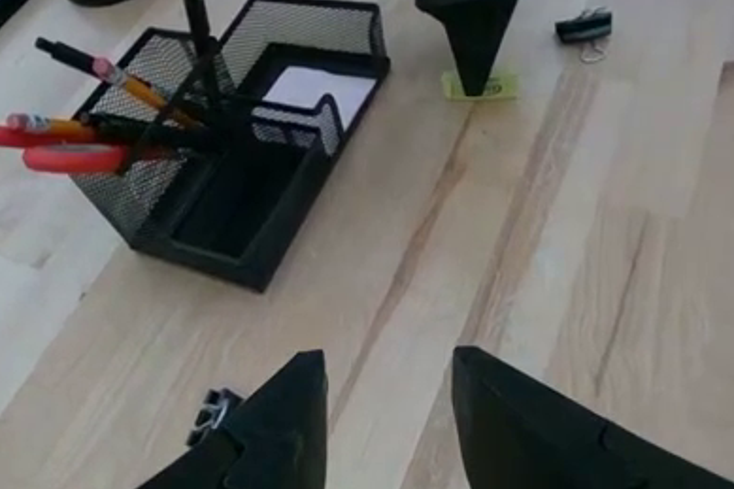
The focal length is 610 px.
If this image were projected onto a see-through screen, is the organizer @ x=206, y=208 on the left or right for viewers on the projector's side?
left
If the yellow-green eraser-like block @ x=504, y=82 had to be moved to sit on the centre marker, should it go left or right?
left
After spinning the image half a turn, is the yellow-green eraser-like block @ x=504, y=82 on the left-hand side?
yes
